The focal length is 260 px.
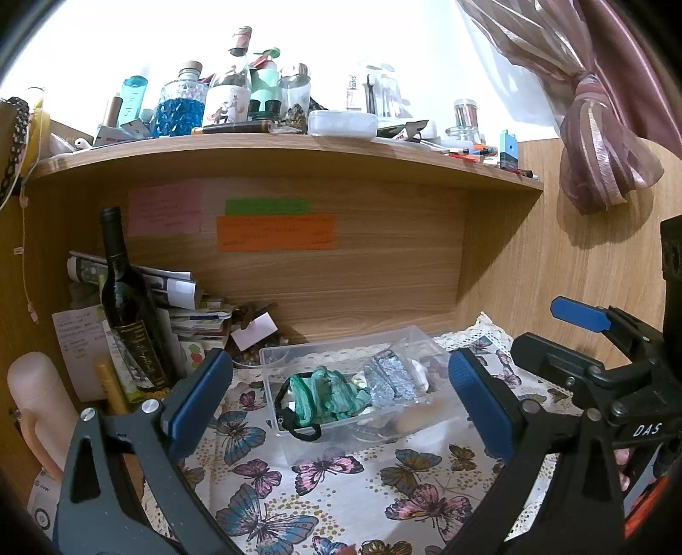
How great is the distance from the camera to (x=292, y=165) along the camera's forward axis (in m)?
0.311

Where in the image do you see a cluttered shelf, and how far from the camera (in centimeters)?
(281,148), 21.4 centimeters

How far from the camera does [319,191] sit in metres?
0.442

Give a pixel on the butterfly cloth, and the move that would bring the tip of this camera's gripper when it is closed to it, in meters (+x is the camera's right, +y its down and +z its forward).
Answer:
(341, 483), offset (0.001, 0.185, 0.084)

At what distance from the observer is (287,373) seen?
0.390 m

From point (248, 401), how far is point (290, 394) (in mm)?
83

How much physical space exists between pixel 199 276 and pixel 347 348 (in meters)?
0.281

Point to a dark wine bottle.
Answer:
(128,307)

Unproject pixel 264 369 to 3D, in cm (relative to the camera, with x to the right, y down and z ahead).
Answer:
(-9.5, 11.7, 30.3)

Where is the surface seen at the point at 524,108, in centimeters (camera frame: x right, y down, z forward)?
(38.7, -35.2, 36.3)

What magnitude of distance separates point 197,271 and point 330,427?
34.0cm

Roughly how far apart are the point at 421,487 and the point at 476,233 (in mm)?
496

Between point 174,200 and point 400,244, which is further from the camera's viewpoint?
point 400,244

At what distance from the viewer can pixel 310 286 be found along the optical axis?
48.2cm

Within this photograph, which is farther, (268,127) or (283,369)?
(283,369)

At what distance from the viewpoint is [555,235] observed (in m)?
0.327

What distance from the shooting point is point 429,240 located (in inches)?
21.04

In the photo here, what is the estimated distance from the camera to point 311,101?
1.066 ft

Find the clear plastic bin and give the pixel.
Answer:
(298, 452)

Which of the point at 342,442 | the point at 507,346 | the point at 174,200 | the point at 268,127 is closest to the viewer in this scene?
the point at 268,127

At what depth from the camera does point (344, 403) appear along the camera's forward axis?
0.269m
